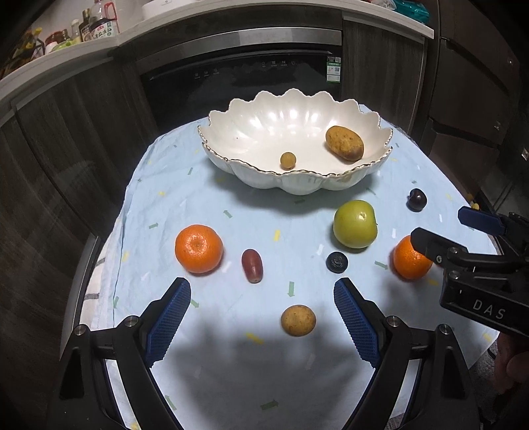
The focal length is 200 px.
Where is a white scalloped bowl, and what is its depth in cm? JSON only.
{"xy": [245, 141], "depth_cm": 32.9}
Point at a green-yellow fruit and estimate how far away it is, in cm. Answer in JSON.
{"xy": [355, 229], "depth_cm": 17.1}
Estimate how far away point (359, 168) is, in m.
0.174
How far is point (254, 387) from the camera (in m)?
0.124
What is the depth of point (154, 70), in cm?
38.8
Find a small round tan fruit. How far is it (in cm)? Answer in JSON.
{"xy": [298, 318], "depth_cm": 14.2}
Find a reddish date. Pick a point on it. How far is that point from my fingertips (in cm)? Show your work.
Where the fingertips would meet: pixel (261, 278), depth: about 13.1 cm
Reddish date: pixel (252, 265), depth: about 18.3 cm
Forward = object depth - fingertip depth = 18.3 - 13.1 = 5.2 cm
Right of the fingertips: about -0.9 cm
Down from the fingertips: about 0.1 cm
Straight-line distance = sqrt(forward^2 + right^2 + down^2) = sqrt(5.2^2 + (-0.9)^2 + 0.1^2) = 5.3 cm
